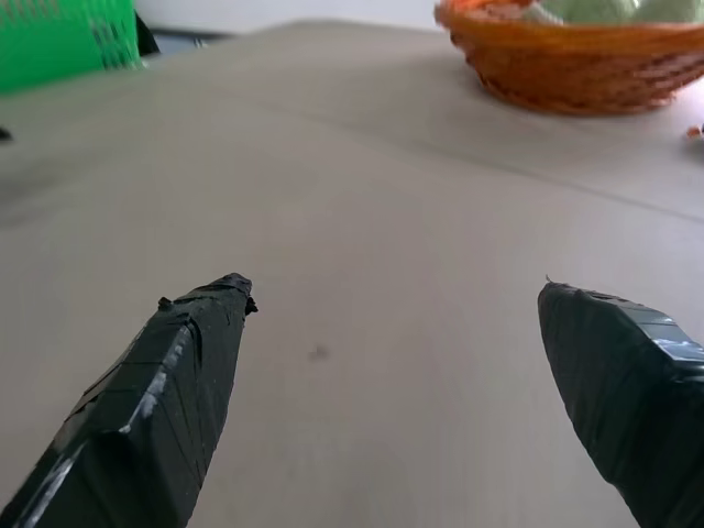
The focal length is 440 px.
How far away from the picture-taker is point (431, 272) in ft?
0.675

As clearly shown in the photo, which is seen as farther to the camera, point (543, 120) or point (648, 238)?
point (543, 120)

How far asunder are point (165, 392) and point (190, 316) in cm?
1.6

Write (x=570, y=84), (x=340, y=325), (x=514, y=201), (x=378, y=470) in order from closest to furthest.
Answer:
(x=378, y=470) < (x=340, y=325) < (x=514, y=201) < (x=570, y=84)

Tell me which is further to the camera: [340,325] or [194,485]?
[340,325]

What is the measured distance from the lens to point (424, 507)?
0.406 ft

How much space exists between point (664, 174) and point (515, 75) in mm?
130

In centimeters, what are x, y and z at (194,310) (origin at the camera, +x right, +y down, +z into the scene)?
(-2.7, 0.8, 7.6)

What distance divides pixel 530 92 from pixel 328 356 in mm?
289

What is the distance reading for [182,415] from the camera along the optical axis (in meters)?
0.064

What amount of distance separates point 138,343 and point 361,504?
90mm

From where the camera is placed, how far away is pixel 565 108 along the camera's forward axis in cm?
33.8

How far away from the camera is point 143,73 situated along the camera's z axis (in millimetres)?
534

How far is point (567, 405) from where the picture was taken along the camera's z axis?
8.8cm

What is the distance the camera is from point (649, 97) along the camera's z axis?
0.323 meters

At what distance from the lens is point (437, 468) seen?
133 millimetres

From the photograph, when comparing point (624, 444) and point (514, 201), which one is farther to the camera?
point (514, 201)

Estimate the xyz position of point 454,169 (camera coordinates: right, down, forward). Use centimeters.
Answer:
(7.2, -6.3, 28.8)

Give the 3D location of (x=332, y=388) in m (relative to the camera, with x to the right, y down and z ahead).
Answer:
(-0.005, 0.045, 0.157)

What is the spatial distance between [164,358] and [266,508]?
8.1 centimetres

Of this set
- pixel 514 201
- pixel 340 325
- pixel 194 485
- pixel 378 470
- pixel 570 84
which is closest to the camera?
pixel 194 485

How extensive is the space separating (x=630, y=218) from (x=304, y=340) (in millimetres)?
192

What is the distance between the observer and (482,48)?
0.325 metres
